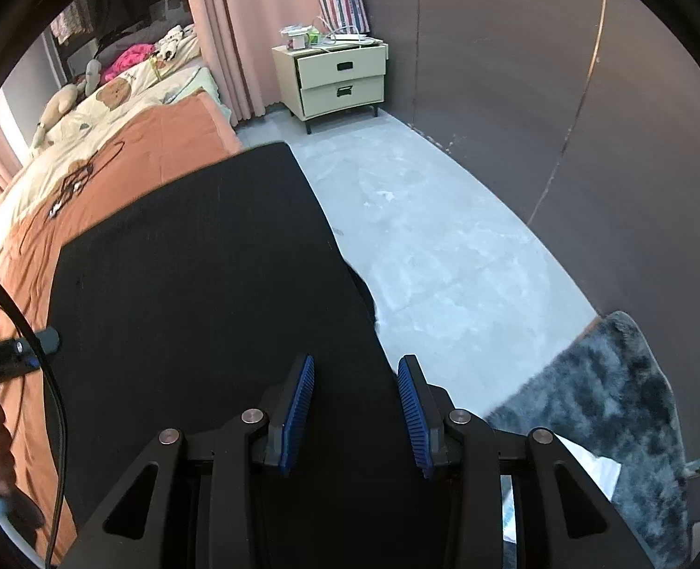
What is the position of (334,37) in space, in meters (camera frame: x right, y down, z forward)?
(-0.077, -1.161, 1.015)

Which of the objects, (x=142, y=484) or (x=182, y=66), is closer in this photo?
(x=142, y=484)

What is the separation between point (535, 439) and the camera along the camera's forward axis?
0.060 metres

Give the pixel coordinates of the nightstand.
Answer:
(336, 81)

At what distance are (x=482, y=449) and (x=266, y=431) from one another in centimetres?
6.0

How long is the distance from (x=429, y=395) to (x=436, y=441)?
0.023 m

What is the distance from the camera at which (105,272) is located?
0.194 metres

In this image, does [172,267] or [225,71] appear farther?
[225,71]

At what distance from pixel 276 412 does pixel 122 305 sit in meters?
0.180

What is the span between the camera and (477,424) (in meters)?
0.072

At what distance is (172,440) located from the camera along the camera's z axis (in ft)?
0.206

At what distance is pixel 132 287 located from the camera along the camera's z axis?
0.602 ft

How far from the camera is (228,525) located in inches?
1.53

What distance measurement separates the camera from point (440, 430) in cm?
7.1

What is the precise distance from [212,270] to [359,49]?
4.053ft

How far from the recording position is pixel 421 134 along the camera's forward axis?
115.6 centimetres

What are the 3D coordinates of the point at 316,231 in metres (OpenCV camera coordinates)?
(-0.022, -0.036, 0.195)

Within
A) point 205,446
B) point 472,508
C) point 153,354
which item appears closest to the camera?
point 472,508
